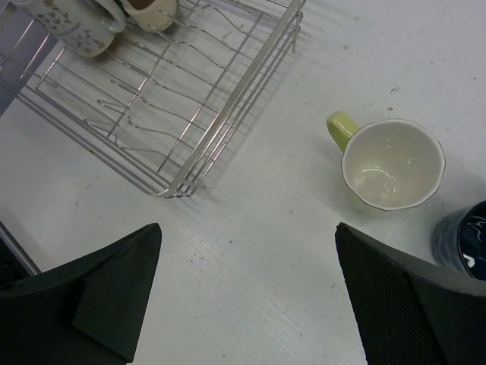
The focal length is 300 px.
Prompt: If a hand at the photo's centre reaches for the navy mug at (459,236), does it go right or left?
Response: right

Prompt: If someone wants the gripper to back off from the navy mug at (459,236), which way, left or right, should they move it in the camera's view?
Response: left

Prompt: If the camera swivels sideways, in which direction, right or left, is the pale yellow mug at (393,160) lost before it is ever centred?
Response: left

